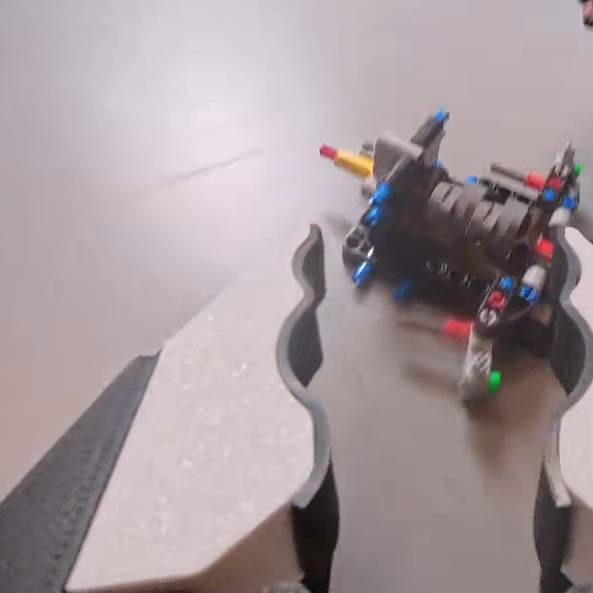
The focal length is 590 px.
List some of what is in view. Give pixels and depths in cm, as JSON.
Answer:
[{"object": "lego assembly", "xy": [467, 229], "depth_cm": 19.6}, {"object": "grey table", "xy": [117, 191], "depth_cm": 23.9}]

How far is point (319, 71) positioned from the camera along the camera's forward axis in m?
0.28

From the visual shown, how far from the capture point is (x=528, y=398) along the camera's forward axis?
188 millimetres

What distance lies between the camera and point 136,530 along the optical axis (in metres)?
0.07

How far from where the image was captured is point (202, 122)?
261mm

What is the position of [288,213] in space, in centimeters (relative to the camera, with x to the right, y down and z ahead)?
(0.1, -3.2, 23.4)

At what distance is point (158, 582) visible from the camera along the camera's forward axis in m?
0.07

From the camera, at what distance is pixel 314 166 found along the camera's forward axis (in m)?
0.25

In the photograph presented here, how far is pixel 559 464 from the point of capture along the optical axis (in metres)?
0.07

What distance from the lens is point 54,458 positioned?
0.09 metres

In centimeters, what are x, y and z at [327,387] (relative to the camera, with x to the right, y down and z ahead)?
(1.3, 2.9, 19.3)
